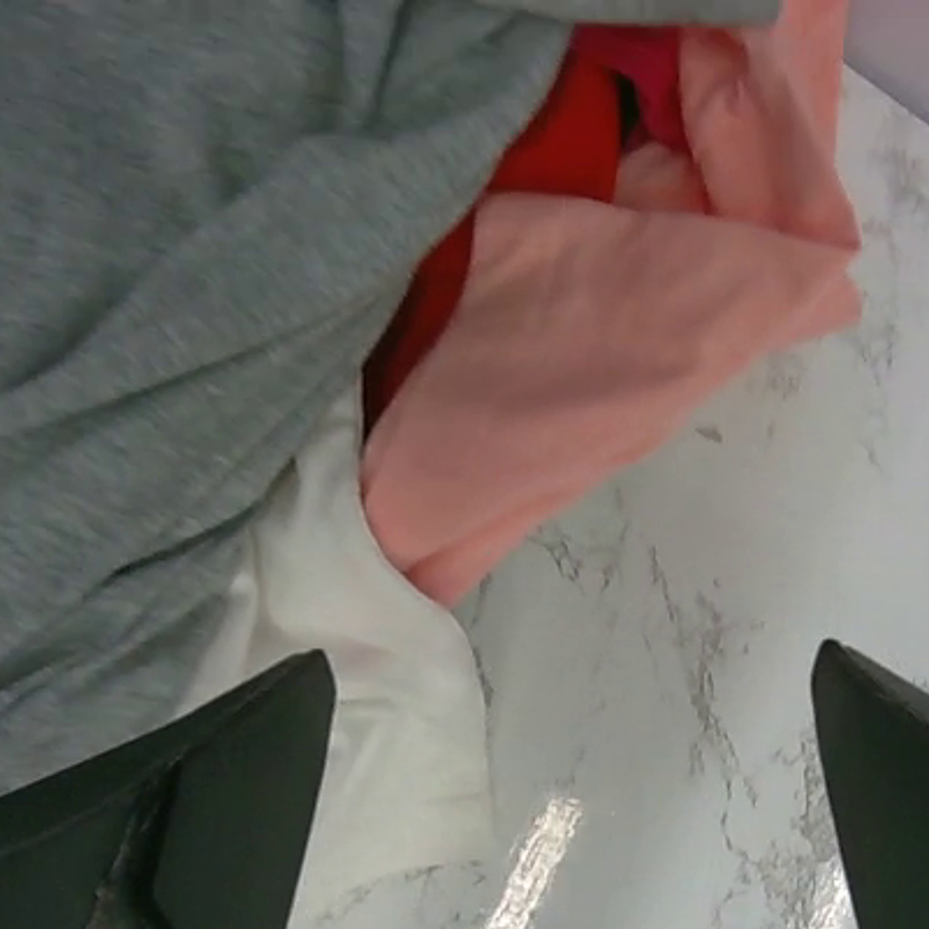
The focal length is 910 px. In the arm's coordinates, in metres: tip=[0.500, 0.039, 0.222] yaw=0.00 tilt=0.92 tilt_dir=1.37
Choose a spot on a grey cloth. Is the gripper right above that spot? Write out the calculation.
Grey cloth: pixel (130, 230)
Going straight down, the gripper lands at: (464, 626)
Gap right in the image ~ -0.090 m
Gap up in the image ~ 0.108 m
Image right, in the arm's axes = (cos(yaw), sin(yaw)) = (cos(0.00), sin(0.00)) = (1.000, 0.000)
Image up, in the arm's axes = (-sin(yaw), cos(yaw)) = (0.000, 1.000)
Move = gap right * image right + gap up * image up = -0.090 * (1.000, 0.000) + 0.108 * (0.000, 1.000) = (-0.090, 0.108) m
Goal = tip + move = (0.500, 0.039) + (-0.090, 0.108) = (0.410, 0.147) m
Length of the move = sqrt((-0.090)**2 + 0.108**2) = 0.141 m
Lined up (within 0.02 m)? 0.141 >= 0.02, so no
